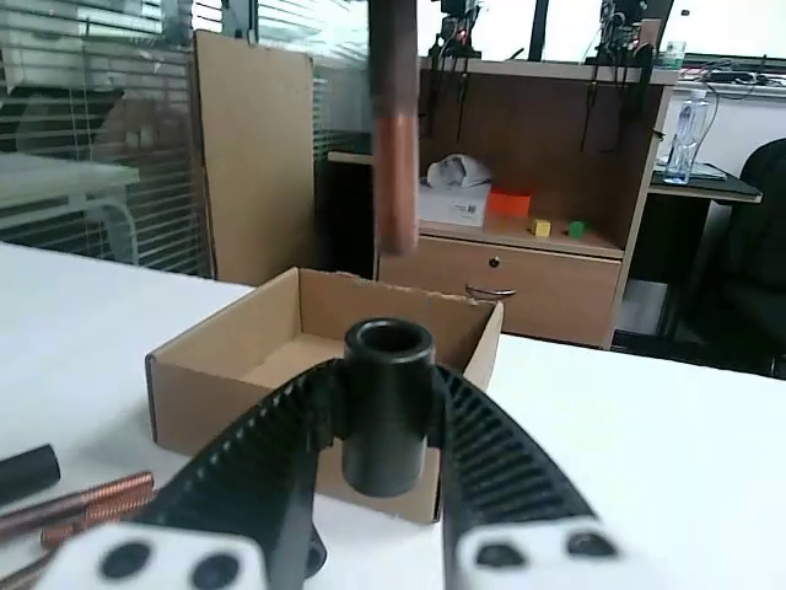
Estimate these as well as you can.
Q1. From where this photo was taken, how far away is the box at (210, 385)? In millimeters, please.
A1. Approximately 260 millimeters

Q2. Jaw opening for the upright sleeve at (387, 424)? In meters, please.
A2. Approximately 0.019 meters

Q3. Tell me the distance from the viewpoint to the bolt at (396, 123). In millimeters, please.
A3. Approximately 111 millimeters

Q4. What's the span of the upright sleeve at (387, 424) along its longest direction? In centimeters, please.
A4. Approximately 4.2 centimeters

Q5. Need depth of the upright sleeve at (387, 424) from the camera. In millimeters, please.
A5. Approximately 122 millimeters

